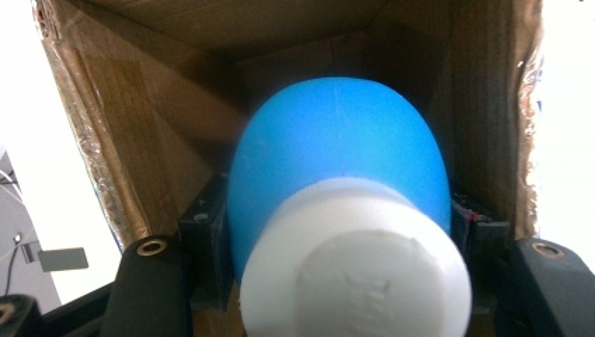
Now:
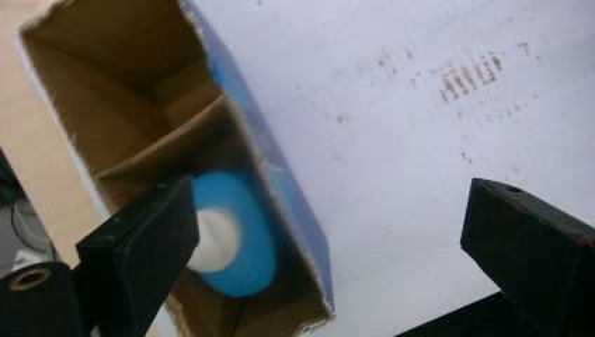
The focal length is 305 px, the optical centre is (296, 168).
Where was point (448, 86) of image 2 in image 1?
out of view
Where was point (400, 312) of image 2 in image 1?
out of view
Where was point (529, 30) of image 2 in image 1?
out of view
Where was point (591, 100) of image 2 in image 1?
out of view
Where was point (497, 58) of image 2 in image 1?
out of view
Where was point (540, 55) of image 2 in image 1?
out of view
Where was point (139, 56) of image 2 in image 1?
out of view
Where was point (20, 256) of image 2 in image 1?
out of view
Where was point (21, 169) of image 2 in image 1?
out of view
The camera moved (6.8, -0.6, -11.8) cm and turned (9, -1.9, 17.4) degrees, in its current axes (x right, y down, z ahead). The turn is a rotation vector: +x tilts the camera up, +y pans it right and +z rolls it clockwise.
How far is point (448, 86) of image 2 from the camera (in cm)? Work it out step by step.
Match in image 1: out of view, so can't triangulate
Depth: about 33.1 cm
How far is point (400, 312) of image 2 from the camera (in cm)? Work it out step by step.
Match in image 1: out of view, so can't triangulate
Depth: about 34.5 cm
